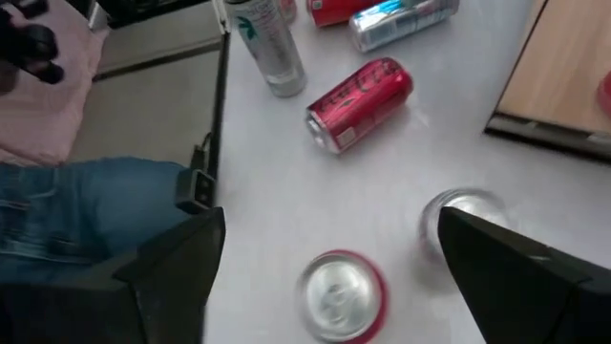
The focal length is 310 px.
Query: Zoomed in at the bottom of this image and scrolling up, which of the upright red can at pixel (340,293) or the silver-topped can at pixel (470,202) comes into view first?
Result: the upright red can
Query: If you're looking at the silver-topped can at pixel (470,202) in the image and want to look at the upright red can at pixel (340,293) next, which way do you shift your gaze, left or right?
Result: left
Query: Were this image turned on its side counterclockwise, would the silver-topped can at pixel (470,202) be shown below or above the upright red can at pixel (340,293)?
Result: above
